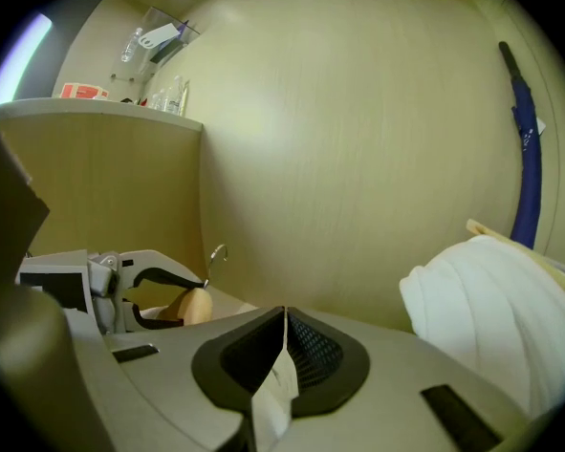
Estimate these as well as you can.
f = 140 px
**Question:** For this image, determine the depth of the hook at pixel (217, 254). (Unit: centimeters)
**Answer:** 44.5 cm

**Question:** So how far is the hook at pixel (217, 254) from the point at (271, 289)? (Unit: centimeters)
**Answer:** 20.8 cm

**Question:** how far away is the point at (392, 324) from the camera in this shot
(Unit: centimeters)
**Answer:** 28.3 cm

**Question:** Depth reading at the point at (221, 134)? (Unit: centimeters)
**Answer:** 34.2 cm

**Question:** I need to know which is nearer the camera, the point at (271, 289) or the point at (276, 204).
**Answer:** the point at (276, 204)

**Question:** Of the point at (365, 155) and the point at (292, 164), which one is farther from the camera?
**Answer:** the point at (292, 164)

